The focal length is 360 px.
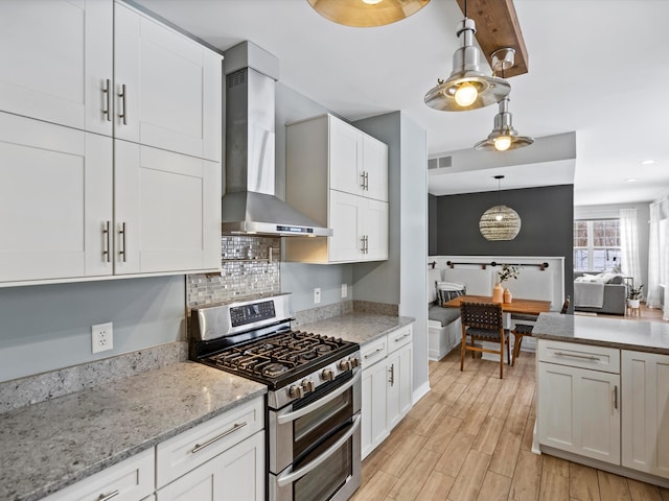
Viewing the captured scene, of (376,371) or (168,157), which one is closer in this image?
(168,157)

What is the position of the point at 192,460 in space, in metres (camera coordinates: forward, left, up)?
(1.35, 0.53, -0.79)

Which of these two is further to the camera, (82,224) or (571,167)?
(571,167)

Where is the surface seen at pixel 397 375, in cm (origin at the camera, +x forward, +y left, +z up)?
(284, -50, -98)

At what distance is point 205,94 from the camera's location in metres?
1.73

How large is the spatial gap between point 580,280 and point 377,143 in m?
7.51

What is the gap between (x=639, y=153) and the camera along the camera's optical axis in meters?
4.66

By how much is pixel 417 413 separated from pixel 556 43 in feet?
9.80

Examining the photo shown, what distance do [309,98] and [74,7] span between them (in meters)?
1.84

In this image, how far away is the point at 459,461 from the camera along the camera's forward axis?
8.39 ft

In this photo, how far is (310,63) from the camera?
2.40m

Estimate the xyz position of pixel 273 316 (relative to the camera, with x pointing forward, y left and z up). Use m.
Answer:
(2.40, 0.41, -0.44)

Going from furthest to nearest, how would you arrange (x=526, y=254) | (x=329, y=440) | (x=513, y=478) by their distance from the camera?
(x=526, y=254), (x=513, y=478), (x=329, y=440)

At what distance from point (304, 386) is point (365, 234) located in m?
1.47

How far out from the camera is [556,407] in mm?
2500

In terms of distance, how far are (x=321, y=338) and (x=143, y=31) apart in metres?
1.82

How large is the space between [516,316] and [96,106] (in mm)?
5546

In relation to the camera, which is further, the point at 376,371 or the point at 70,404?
the point at 376,371

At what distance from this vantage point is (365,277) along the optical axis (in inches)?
133

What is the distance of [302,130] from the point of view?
262 cm

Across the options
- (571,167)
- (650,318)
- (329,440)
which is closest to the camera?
(329,440)

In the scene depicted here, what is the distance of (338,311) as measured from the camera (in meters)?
3.22

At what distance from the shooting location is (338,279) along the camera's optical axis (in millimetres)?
3264
